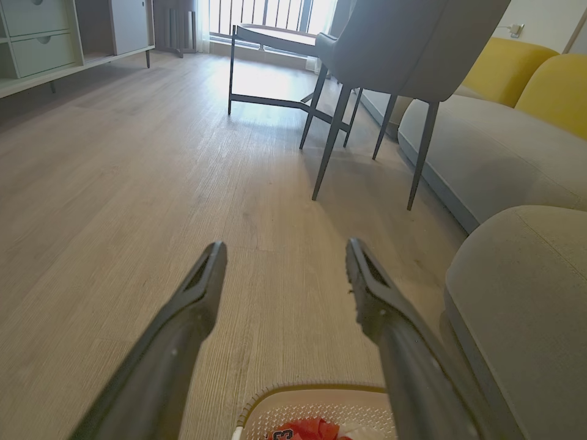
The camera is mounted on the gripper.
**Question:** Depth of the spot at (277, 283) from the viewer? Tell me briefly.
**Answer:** From the viewpoint of this photo, the spot at (277, 283) is 0.769 m away.

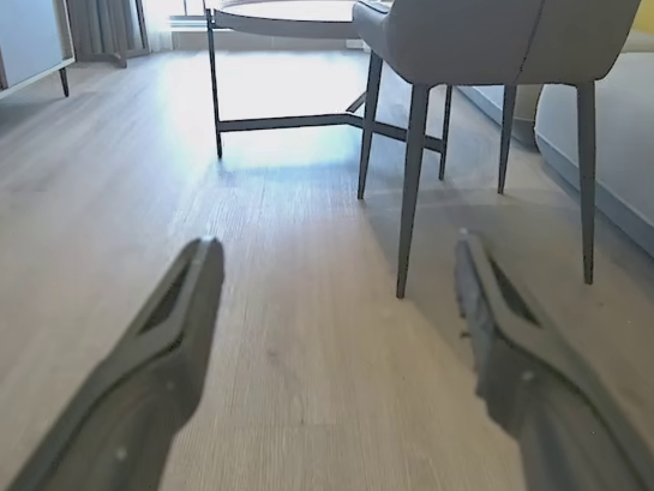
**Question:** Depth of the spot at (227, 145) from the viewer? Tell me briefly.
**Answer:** From the viewpoint of this photo, the spot at (227, 145) is 1.990 m away.

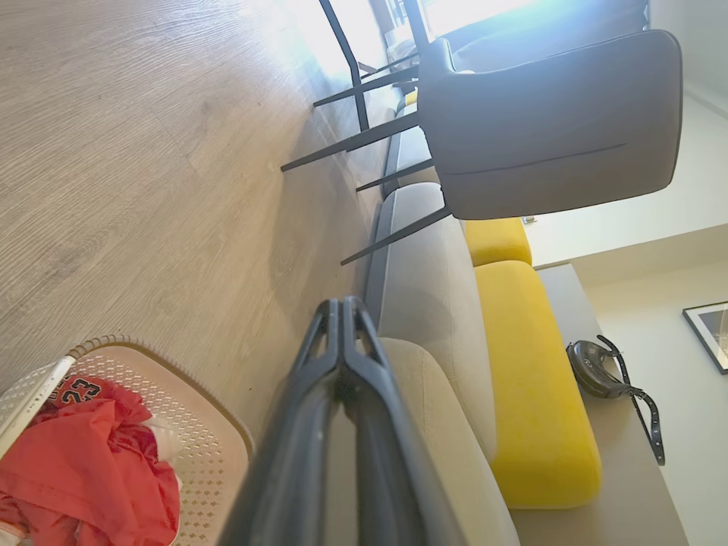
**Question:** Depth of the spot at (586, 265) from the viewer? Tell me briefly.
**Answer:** From the viewpoint of this photo, the spot at (586, 265) is 2.440 m away.

